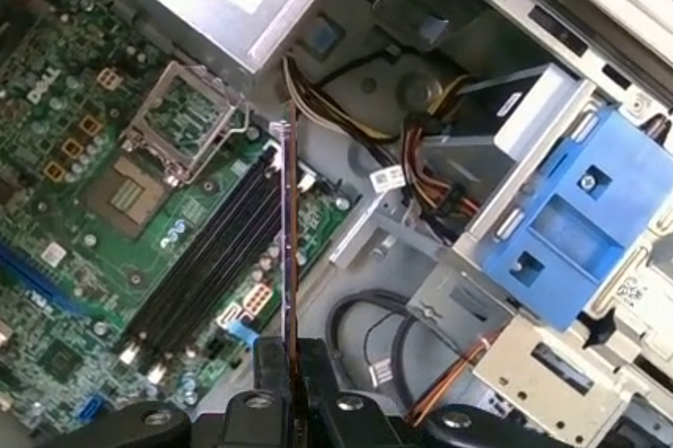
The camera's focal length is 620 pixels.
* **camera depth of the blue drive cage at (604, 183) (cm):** 24.5
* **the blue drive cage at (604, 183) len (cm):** 8.1
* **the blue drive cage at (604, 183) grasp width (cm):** 4.4
